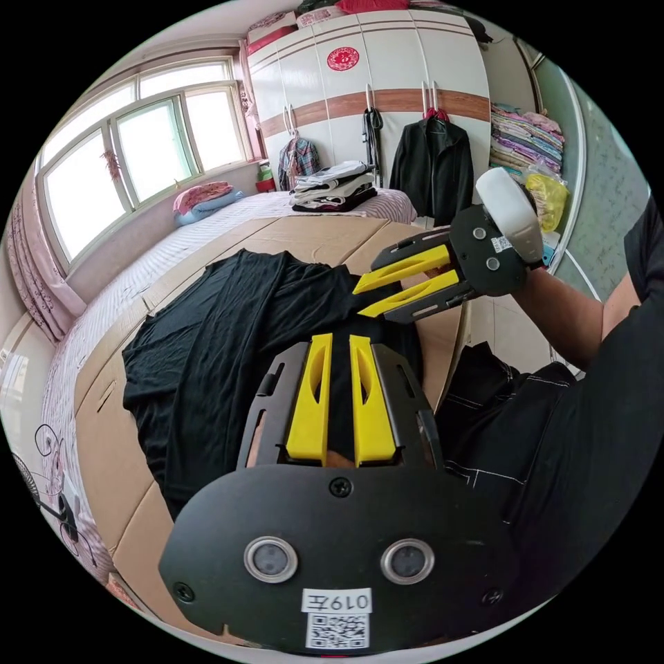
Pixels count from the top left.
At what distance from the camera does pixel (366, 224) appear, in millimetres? About 599 millimetres
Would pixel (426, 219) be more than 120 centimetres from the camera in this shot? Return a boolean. True
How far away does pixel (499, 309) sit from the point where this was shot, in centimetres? About 120.7 centimetres
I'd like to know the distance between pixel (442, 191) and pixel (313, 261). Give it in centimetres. About 166.8 centimetres
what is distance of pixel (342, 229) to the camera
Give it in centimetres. About 59.7 centimetres
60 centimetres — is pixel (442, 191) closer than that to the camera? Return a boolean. False
